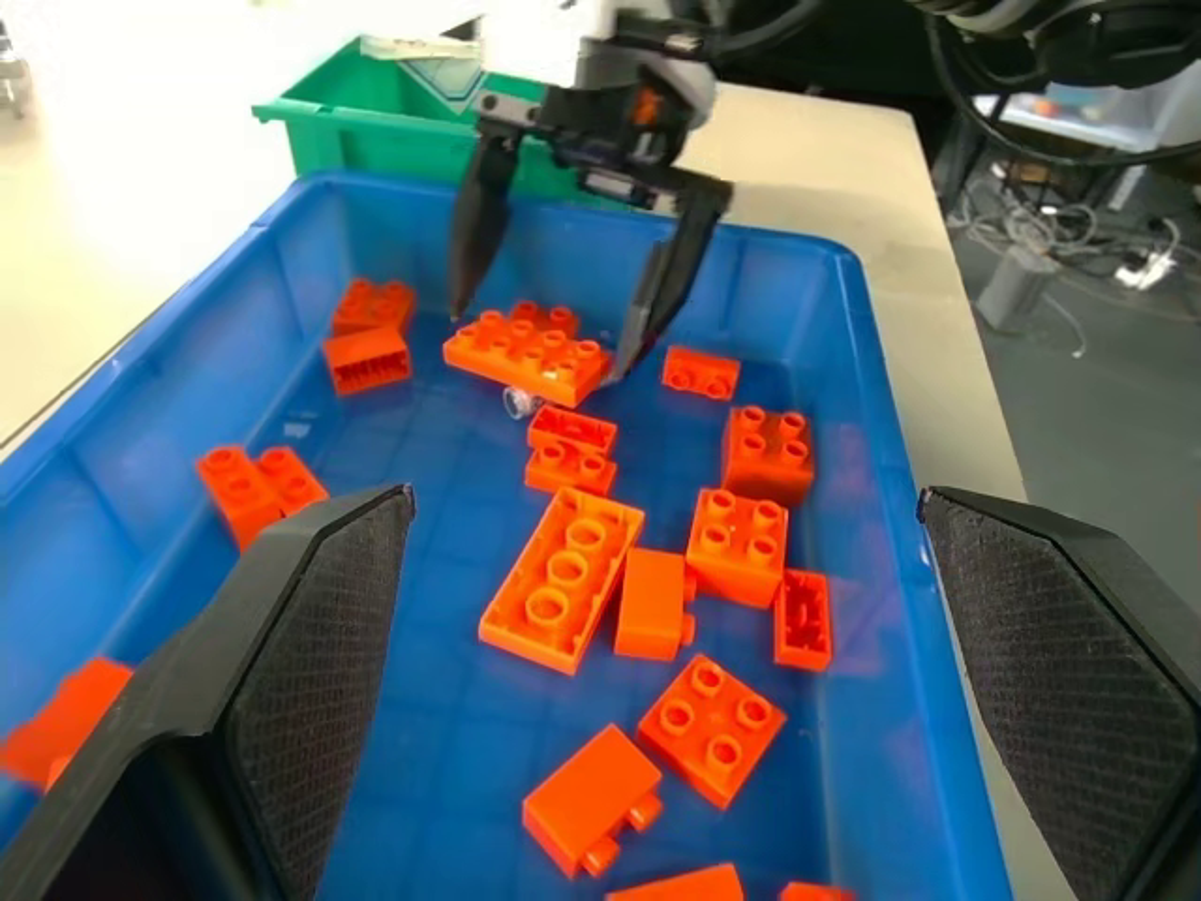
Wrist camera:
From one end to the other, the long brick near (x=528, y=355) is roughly 6.1 cm.
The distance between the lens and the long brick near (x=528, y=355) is 28.0 cm.
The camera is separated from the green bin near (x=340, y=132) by 31.9 cm.
